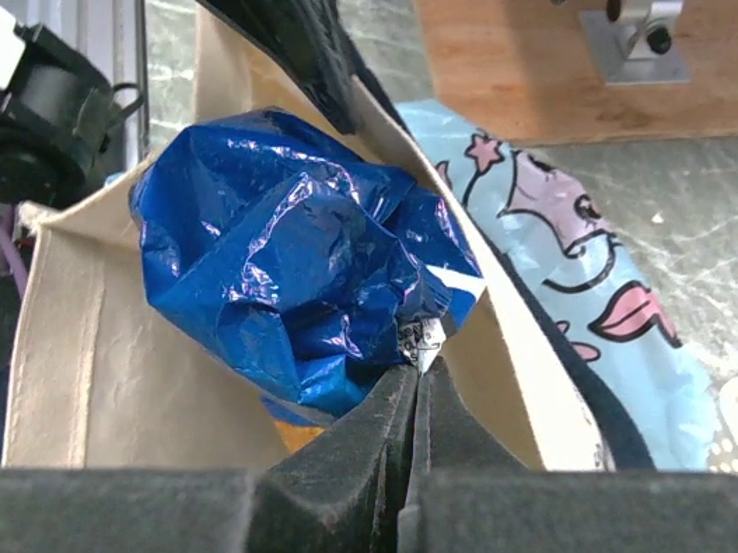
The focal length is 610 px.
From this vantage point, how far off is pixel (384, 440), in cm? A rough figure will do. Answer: About 9cm.
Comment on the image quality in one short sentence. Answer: The image is well lit but slightly soft and grainy, with bright reflections on the shiny surfaces.
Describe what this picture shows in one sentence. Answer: A dark gripper holds a crumpled, shiny blue wrapper over an open cream-coloured fabric bag, with a light-blue item printed with cartoon designs lying beside it on a grey marbled surface.
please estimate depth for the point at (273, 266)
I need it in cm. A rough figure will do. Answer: About 14cm.
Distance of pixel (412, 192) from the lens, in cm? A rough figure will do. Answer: About 17cm.
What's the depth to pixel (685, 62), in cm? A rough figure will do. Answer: About 61cm.
